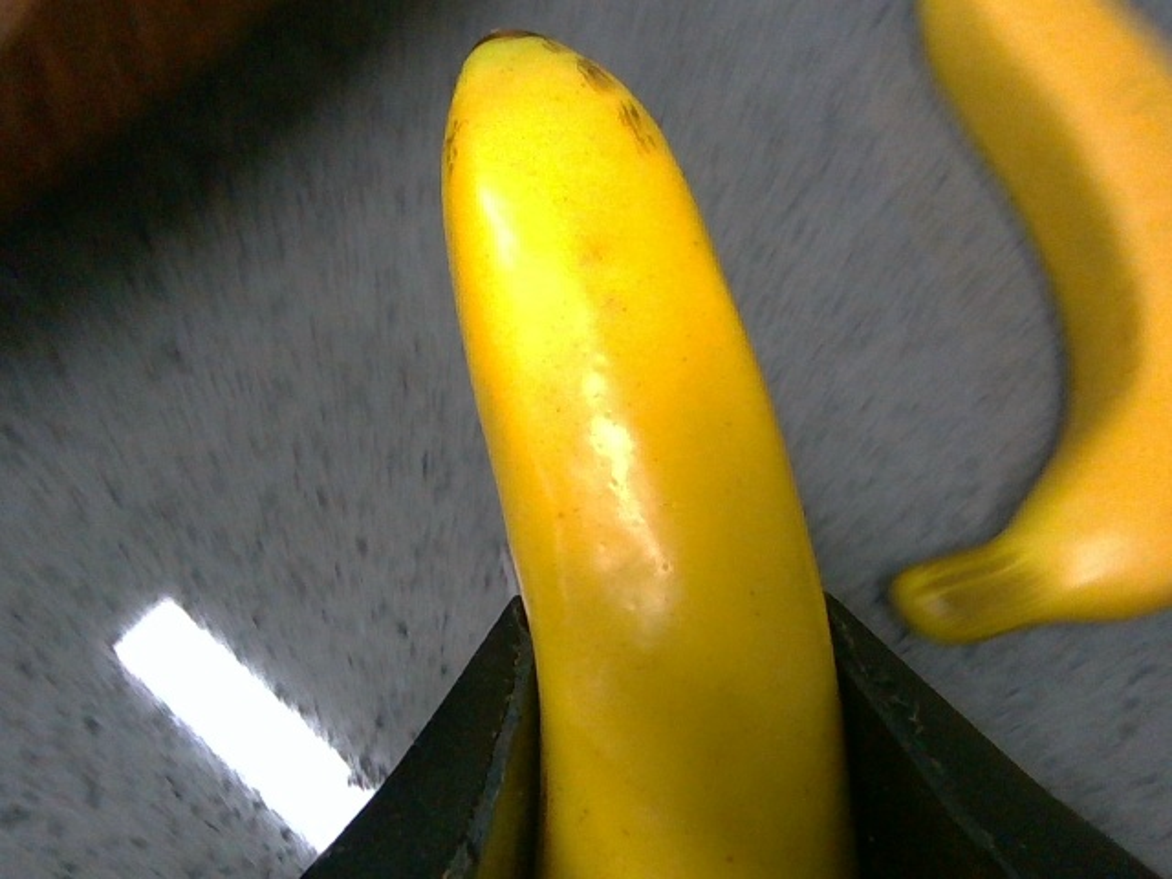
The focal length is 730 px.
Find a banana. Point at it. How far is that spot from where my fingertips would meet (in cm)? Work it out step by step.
Where the fingertips would meet: pixel (644, 612), depth ≈ 10.0 cm
Banana: pixel (693, 760), depth ≈ 7.0 cm
Forward = object depth - fingertip depth = 7.0 - 10.0 = -3.0 cm
Right of the fingertips ≈ 0.2 cm
Down from the fingertips ≈ 0.7 cm
Straight-line distance = √(forward² + right² + down²) = √((-3.0)² + 0.2² + 0.7²) = 3.1 cm
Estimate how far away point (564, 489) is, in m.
0.076
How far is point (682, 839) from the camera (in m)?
0.069
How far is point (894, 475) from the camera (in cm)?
17.2
